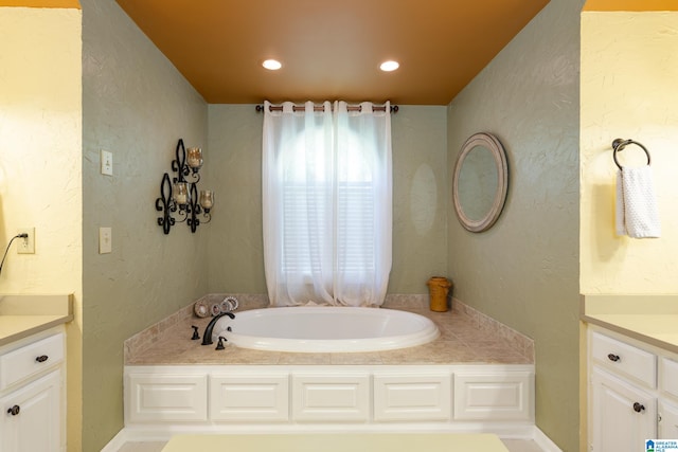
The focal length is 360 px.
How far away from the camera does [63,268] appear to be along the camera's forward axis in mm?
1618

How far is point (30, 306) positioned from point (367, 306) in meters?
2.27

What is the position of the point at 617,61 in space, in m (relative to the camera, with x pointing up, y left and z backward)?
(0.74, -1.25, -1.64)

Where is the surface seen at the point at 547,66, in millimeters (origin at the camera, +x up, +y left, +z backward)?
(811, -1055, -1847)

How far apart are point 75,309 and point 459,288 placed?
258 centimetres

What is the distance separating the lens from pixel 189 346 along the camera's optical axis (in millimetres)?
2207

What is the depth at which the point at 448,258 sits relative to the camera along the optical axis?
3.29m

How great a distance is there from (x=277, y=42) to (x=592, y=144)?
5.81 ft

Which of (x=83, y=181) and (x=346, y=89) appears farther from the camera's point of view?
(x=346, y=89)

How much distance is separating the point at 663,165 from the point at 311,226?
7.49ft

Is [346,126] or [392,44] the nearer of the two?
[392,44]

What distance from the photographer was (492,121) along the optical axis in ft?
8.02

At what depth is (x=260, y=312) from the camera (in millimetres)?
2904

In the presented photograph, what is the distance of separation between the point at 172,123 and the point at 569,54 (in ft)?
7.73

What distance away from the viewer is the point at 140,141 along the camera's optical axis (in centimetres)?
208

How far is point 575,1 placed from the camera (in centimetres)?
165

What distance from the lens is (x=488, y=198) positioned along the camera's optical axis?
2.46 metres

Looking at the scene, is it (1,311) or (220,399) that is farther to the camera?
(220,399)

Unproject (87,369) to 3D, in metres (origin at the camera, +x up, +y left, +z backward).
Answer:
(-0.65, 1.14, -1.65)

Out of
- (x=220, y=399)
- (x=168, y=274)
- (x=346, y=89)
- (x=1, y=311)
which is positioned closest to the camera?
(x=1, y=311)

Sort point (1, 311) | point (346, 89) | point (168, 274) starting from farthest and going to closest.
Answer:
point (346, 89)
point (168, 274)
point (1, 311)

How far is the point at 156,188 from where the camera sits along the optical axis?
2.27 metres

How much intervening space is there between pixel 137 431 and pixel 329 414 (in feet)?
3.43
